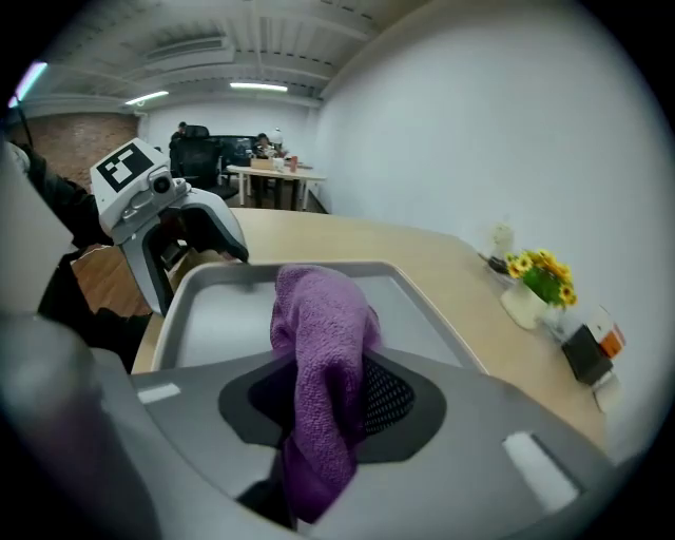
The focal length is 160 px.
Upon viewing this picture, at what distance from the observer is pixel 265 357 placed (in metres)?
0.078

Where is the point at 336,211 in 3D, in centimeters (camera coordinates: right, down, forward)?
(1.0, -79.5, 225.5)

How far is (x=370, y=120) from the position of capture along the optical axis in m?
1.340

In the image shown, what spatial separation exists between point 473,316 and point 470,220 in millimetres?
695

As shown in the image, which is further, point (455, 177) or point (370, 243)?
point (455, 177)

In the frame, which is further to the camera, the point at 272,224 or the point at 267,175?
the point at 267,175

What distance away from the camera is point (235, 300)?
139 mm

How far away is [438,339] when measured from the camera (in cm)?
15.0

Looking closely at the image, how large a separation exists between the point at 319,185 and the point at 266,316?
3311 mm

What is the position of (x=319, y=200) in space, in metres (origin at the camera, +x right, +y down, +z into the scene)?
(-0.343, -1.290, 3.020)

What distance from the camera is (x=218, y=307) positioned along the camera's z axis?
5.00 inches

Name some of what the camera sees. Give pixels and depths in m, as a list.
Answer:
- cloth [315,347]: 0.080 m

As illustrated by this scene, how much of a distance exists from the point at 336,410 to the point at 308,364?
3.7cm

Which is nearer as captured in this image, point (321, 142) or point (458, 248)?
point (458, 248)

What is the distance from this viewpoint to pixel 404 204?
1.094 meters

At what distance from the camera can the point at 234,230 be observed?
0.488 ft

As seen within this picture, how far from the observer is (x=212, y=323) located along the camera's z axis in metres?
0.113

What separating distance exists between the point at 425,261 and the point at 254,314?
0.364m
